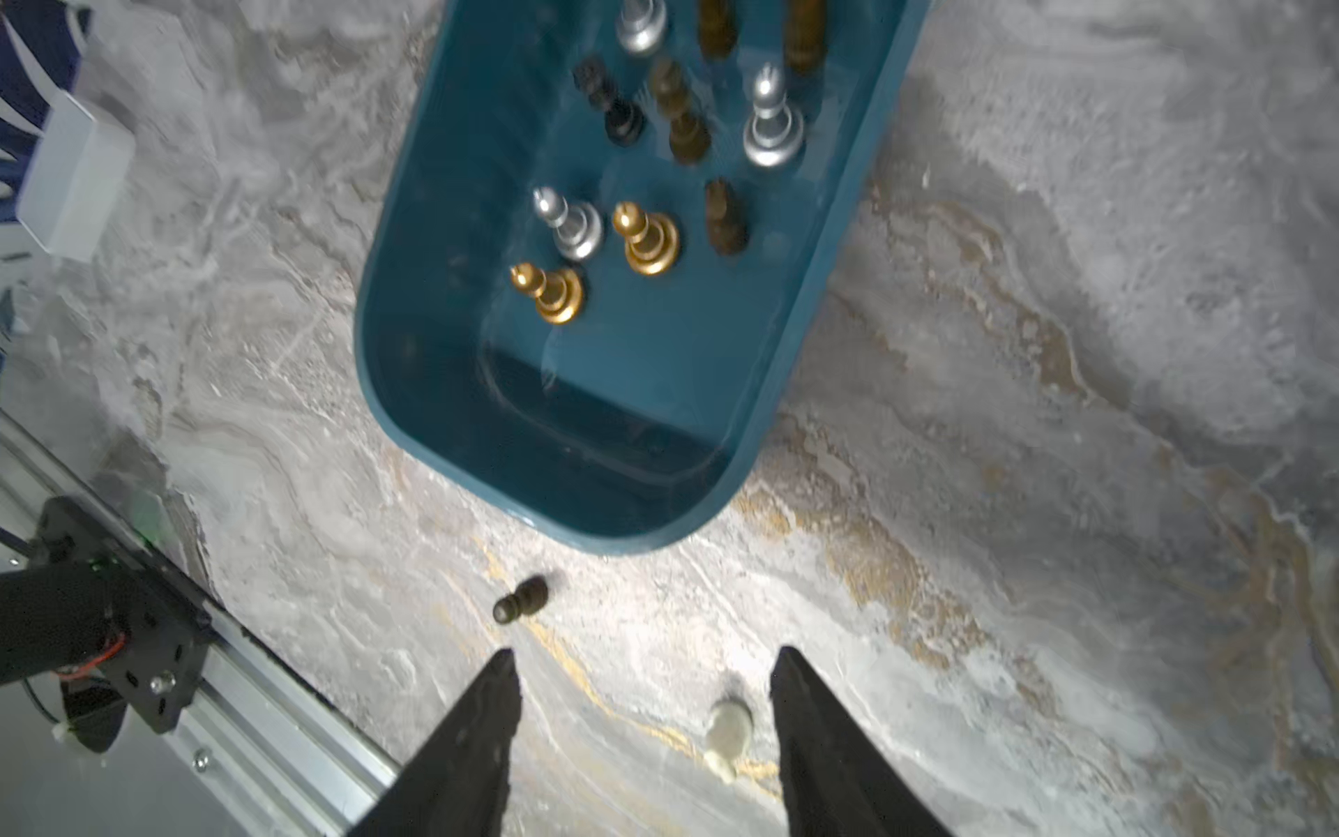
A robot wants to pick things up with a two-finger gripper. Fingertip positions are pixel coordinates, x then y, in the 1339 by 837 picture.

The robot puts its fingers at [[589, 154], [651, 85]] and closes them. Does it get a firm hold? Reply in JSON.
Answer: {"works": true}

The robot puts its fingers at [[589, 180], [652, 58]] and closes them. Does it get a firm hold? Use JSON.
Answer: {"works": true}

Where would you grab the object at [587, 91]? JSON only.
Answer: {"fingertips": [[570, 160], [667, 77]]}

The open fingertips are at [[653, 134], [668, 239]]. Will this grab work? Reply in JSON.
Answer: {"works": false, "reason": "finger_hits_object"}

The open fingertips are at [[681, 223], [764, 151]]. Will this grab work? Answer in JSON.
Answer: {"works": false, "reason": "misses"}

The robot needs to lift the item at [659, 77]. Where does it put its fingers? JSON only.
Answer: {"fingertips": [[628, 177], [743, 77]]}

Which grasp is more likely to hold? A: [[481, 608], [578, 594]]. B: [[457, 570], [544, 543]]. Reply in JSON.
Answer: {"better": "A", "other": "misses"}

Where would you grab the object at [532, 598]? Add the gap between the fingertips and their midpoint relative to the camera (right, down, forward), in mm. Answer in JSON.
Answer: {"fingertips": [[482, 605], [575, 589]], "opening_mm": 51, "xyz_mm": [-57, 82, 218]}

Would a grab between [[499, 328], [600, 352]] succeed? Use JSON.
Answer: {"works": false, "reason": "slips"}

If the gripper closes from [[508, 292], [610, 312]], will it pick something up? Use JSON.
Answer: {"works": true}

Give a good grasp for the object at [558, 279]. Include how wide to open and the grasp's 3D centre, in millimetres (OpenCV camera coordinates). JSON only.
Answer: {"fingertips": [[503, 330], [619, 256]], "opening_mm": 66, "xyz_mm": [-42, -50, 219]}

